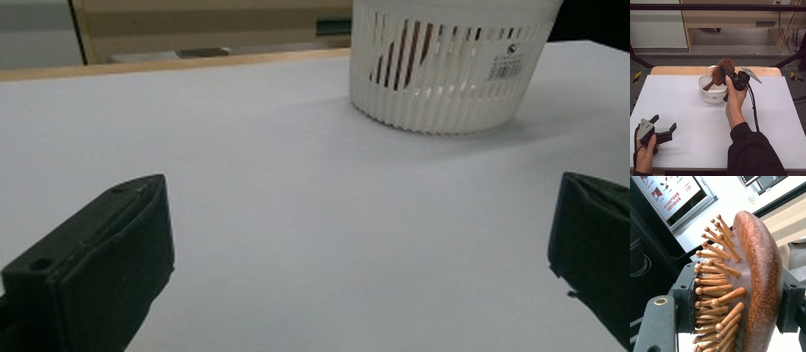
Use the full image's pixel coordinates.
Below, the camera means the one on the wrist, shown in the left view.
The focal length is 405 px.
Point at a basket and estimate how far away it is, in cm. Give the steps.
Position in the image: (441, 82)
Edge pixels: (352, 25), (532, 72)
Span in pixels = sqrt((532 - 352)^2 + (72 - 25)^2) = 186 px
Actual span ≈ 13.8 cm
Distance = focal length * actual span / span in pixels = 405 * 13.8 / 186 = 30.0 cm
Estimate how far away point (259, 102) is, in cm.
33.8
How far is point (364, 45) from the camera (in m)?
0.299
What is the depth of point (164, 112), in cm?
31.1
